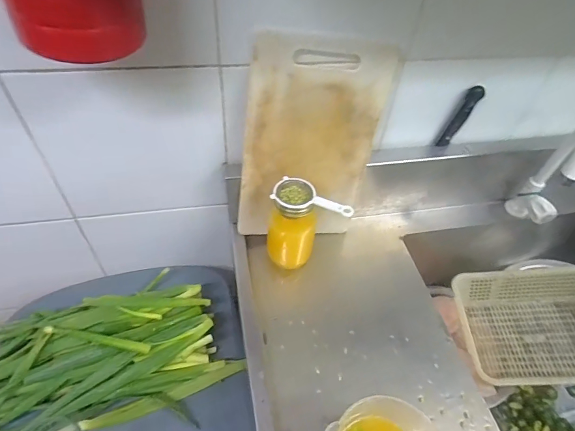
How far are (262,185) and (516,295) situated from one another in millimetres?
745

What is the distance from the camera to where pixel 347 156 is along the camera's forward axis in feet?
2.223

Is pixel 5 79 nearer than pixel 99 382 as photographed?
Yes

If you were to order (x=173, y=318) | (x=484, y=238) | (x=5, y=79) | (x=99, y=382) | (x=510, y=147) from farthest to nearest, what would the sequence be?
(x=484, y=238), (x=510, y=147), (x=173, y=318), (x=99, y=382), (x=5, y=79)

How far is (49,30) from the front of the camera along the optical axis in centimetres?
38.3

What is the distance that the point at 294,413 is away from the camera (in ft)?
1.798

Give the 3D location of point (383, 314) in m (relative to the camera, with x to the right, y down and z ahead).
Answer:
(0.173, 0.179, 0.668)

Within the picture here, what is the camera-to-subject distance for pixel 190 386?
2.162 feet

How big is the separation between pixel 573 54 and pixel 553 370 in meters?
0.844

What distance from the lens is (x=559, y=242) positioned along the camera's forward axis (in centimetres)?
107.2

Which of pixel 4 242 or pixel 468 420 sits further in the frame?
pixel 4 242

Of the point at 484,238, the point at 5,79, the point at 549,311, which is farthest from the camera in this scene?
the point at 484,238

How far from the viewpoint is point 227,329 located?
75.2cm

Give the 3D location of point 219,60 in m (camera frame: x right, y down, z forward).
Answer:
(-0.102, -0.232, 0.556)

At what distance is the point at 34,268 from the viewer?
968 millimetres

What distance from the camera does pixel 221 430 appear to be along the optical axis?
63.3 centimetres

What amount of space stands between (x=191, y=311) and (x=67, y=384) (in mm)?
226

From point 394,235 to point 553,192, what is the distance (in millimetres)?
634

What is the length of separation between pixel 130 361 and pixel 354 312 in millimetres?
394

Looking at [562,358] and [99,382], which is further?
[562,358]

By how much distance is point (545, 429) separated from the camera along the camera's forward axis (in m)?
0.831

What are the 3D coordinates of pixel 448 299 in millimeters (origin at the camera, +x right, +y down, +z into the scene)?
(418, 219, 965)

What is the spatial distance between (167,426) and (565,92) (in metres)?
1.341
